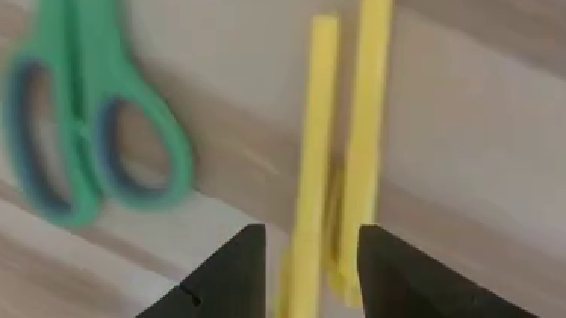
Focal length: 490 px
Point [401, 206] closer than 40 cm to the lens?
yes

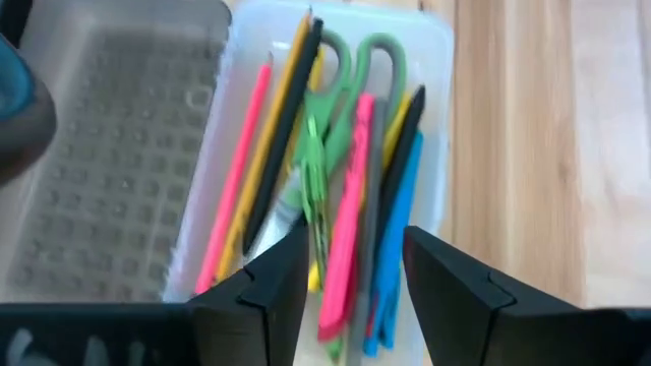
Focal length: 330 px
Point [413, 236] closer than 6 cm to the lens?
no

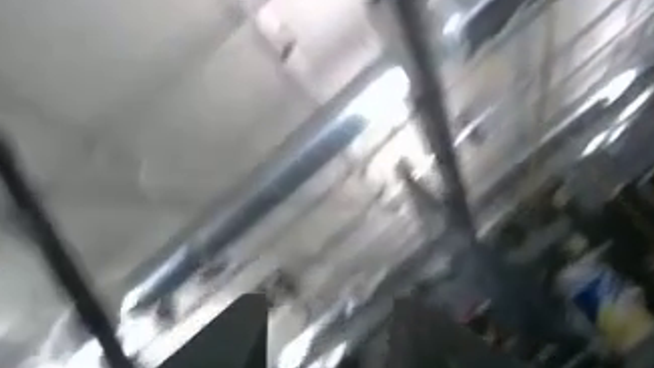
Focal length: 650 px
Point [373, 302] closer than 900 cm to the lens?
yes

